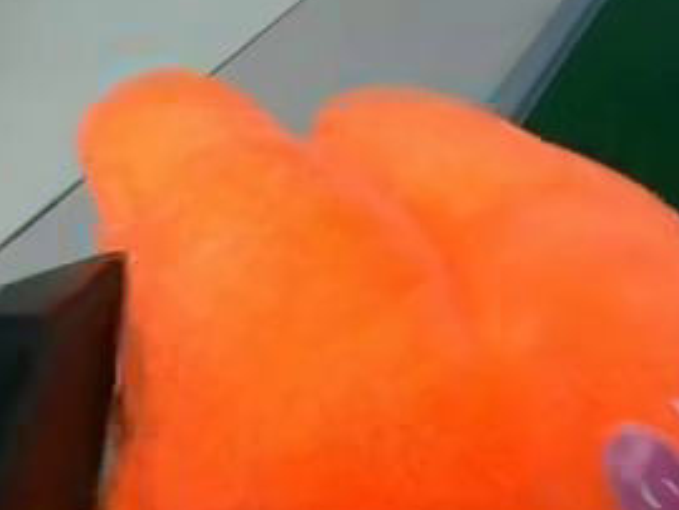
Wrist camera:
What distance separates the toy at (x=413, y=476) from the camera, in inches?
3.3 inches
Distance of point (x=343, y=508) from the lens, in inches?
3.2 inches
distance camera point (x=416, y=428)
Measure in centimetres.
8.4 centimetres
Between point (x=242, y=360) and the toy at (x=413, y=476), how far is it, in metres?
0.018 metres
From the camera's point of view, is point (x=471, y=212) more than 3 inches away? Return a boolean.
true
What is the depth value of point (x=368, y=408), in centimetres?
8.5 centimetres
